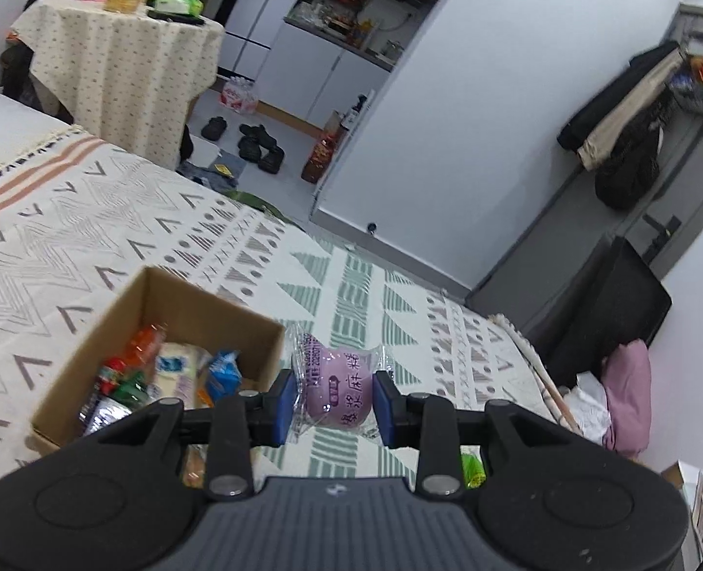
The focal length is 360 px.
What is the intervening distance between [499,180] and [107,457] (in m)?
1.683

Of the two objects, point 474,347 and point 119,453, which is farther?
point 474,347

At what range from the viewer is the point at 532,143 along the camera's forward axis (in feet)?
4.479

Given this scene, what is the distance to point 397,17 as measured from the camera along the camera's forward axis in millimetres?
2333

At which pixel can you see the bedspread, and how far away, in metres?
(96, 240), 0.400 metres

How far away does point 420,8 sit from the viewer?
7.358 feet

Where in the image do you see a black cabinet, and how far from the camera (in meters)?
(603, 308), 0.702 meters

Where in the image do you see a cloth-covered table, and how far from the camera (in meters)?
[120, 65], 0.559 meters

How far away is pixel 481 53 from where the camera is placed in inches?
45.92

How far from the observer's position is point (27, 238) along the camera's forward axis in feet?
1.084

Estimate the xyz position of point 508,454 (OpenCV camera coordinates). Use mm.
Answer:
(34, 36, 67)

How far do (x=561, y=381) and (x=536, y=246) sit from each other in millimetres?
977

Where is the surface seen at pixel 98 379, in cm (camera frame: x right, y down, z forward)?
(-21.3, 7.9, 24.5)

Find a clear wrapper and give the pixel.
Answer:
[337,389]

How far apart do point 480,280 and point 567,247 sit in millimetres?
567

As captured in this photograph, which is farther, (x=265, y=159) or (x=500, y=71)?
(x=265, y=159)

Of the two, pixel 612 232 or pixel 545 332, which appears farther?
pixel 612 232

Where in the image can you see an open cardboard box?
(164,304)

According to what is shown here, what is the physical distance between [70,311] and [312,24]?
101.88 inches

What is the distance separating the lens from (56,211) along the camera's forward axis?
0.390 meters

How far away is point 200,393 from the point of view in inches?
11.90

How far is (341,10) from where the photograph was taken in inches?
89.97
